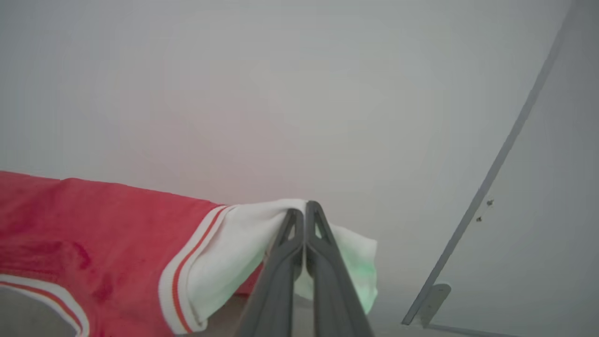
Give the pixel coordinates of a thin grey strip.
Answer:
(495,164)

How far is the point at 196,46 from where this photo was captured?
0.933 ft

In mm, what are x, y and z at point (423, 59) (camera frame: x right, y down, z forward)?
(156, -135, 283)

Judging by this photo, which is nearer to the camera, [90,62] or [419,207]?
[90,62]

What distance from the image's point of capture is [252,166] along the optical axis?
14.12 inches

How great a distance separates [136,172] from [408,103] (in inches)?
16.79

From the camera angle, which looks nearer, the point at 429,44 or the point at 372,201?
the point at 429,44

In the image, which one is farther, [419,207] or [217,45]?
[419,207]

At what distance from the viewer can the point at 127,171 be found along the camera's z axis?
37.3 cm

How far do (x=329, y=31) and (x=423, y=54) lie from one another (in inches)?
4.70

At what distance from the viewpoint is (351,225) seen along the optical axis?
0.405 meters

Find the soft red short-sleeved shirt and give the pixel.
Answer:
(94,224)

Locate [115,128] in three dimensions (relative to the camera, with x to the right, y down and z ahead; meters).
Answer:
(-0.271, -0.059, 0.339)

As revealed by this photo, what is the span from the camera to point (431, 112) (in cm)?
31.2

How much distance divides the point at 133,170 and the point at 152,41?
203mm

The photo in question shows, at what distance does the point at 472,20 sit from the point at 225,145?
13.96 inches

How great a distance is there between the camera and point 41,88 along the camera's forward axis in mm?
314

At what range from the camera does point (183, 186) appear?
383mm

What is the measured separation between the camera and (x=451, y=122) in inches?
12.58
